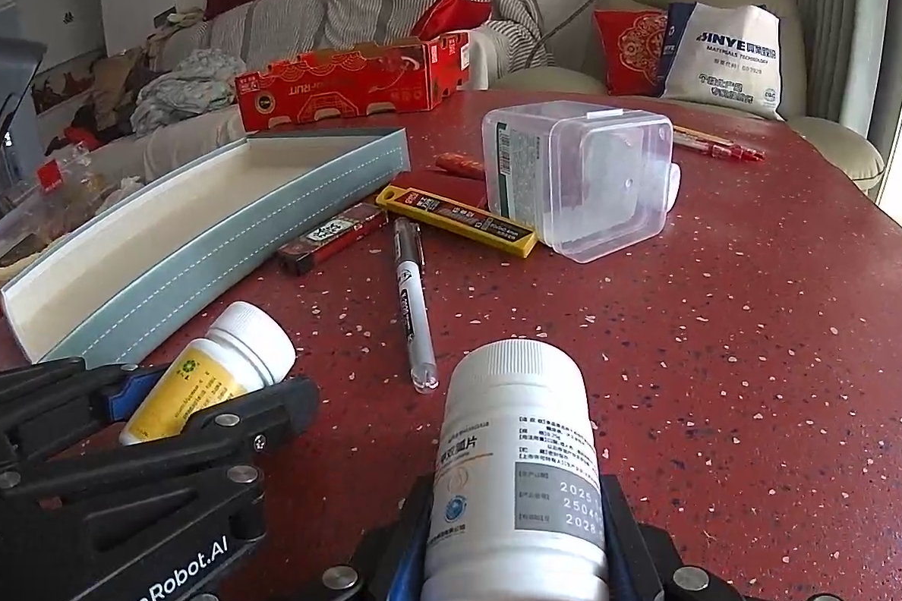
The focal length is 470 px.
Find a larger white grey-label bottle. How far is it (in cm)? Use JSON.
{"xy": [513, 568], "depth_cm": 7.7}
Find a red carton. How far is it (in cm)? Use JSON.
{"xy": [408, 75], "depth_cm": 48.0}
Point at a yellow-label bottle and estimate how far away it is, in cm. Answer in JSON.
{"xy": [244, 353], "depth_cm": 12.8}
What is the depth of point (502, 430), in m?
0.10
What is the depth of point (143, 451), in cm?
7.7
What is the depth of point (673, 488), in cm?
13.2
